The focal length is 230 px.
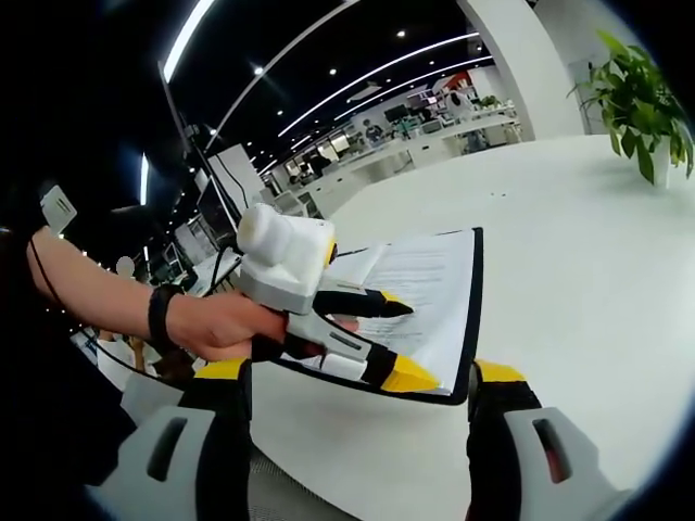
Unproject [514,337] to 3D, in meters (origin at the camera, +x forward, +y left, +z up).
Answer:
(0.189, -0.164, -0.075)

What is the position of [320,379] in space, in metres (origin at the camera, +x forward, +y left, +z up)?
(0.274, 0.046, -0.150)

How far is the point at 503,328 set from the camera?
0.205 metres

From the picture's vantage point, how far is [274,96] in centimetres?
343.2

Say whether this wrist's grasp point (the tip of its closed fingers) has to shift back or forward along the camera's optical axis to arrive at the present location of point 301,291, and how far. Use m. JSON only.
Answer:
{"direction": "forward", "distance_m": 0.035}

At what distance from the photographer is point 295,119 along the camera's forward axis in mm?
4644

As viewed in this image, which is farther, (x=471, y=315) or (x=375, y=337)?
(x=375, y=337)

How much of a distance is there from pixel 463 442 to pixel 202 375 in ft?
0.641

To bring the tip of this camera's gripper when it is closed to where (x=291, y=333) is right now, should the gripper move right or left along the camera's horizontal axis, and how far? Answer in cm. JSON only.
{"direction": "left", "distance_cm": 5.4}

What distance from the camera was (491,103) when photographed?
3.575 m

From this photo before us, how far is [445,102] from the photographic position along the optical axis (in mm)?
3425

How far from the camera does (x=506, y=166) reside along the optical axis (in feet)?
1.853

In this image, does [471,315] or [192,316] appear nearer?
[192,316]

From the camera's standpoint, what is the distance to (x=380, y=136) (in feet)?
16.610

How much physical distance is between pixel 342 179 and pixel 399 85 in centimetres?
452.4

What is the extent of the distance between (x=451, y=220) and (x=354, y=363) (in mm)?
397

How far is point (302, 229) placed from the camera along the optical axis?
165mm

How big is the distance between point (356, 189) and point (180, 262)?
2.106m

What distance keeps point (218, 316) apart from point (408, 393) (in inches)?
7.59

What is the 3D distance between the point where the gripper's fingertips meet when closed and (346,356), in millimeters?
36

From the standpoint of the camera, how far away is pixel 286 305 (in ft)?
0.539

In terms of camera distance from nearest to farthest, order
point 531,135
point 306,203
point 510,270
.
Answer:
point 510,270, point 531,135, point 306,203

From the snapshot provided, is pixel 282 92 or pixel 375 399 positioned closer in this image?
pixel 375 399

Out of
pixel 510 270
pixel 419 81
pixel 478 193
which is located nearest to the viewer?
pixel 510 270

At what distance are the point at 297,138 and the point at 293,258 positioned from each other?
597.3 centimetres

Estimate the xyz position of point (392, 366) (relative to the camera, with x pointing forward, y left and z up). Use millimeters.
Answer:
(163, -28, -77)

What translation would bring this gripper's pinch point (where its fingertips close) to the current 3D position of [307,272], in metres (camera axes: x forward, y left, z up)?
(0.036, 0.038, 0.056)
